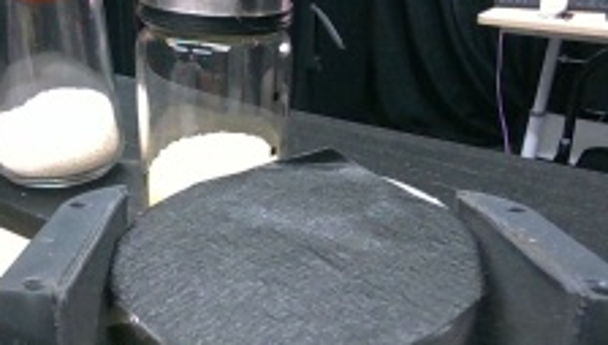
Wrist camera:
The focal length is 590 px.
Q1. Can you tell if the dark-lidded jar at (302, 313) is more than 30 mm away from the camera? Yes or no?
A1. Yes

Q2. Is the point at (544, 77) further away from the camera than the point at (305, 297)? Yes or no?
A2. Yes

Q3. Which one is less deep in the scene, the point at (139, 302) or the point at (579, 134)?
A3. point at (139, 302)

